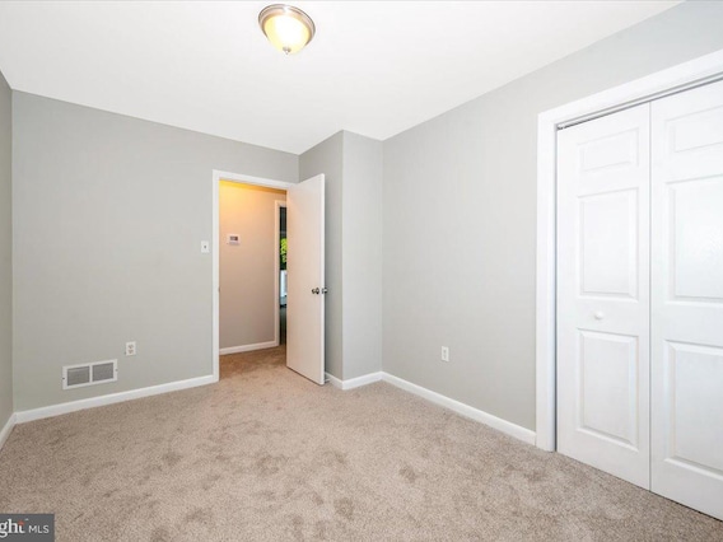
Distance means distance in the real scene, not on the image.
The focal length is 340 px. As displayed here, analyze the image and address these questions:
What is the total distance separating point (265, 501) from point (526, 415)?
1.68 metres

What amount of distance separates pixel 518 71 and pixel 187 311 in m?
3.40

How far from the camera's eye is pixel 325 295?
3.47 meters

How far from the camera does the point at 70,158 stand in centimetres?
282

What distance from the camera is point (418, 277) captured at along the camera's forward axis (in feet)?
10.2

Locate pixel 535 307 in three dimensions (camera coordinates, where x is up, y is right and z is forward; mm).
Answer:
(-237, 1141, 2173)

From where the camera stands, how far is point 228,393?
125 inches

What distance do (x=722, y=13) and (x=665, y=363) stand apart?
5.45ft

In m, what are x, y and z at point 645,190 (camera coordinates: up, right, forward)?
(0.43, 1.50, 1.73)

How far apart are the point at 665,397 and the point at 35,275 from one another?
4.21m

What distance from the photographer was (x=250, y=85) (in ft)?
8.17

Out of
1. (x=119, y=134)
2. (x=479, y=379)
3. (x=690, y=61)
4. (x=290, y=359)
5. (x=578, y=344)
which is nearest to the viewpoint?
(x=690, y=61)

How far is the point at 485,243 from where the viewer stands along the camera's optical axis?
251 centimetres

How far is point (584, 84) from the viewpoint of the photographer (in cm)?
195

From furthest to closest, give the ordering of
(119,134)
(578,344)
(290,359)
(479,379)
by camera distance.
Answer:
(290,359) → (119,134) → (479,379) → (578,344)

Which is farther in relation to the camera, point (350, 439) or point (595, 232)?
point (350, 439)

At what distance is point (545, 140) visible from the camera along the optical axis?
211 centimetres

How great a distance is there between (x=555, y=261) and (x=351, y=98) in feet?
6.26

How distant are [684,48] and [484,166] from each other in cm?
116

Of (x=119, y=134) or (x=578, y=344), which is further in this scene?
(x=119, y=134)

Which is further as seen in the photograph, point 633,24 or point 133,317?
point 133,317

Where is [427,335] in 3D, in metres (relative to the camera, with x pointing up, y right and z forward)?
(-0.58, 0.60, 3.02)

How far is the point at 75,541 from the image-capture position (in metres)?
1.48
